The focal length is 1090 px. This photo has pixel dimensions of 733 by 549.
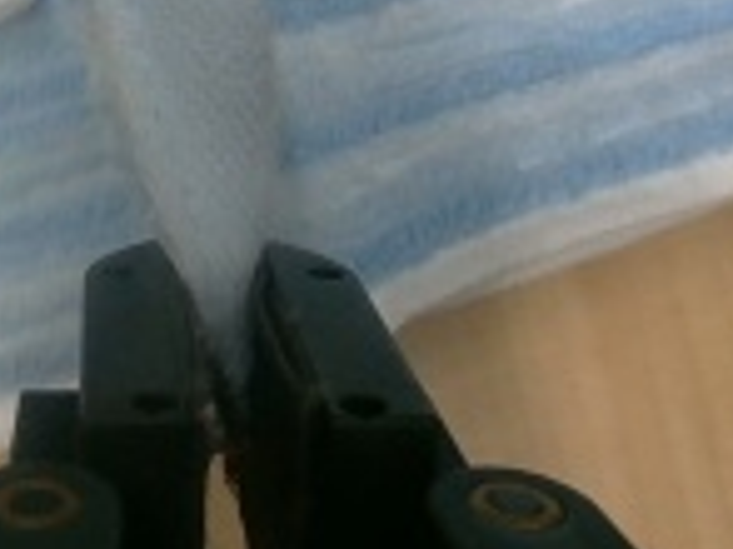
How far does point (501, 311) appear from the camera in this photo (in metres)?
0.176

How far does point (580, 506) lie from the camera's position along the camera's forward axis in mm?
77

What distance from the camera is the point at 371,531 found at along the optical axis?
80 millimetres

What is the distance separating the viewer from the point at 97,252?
15.1cm

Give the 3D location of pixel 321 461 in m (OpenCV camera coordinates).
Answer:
(-0.003, 0.013, 0.078)

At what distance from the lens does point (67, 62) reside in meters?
0.151

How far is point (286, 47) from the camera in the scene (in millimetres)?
165

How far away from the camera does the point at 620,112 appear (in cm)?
18.6

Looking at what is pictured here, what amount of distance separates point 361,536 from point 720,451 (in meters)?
0.123

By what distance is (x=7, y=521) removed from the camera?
6.7 cm

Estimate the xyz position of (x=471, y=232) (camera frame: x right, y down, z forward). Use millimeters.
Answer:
(15, -6, 175)

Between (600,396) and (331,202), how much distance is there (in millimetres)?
53

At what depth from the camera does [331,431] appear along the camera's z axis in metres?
0.077

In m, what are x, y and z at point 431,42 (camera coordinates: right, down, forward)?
(0.009, -0.035, 0.174)

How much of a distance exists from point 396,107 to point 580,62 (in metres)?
0.032

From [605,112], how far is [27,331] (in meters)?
0.097
